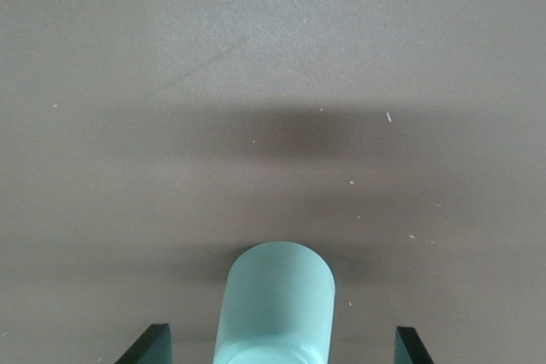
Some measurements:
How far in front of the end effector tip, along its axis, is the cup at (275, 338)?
1.1 cm

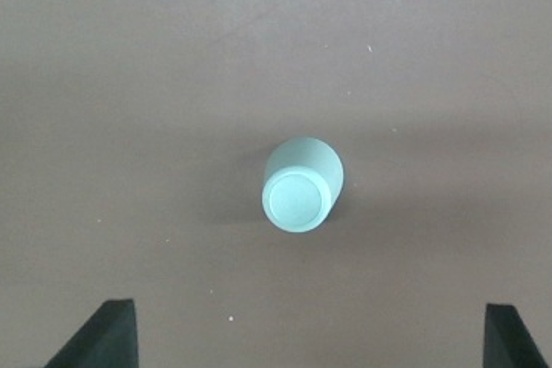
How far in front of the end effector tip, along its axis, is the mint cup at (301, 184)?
31.3 cm

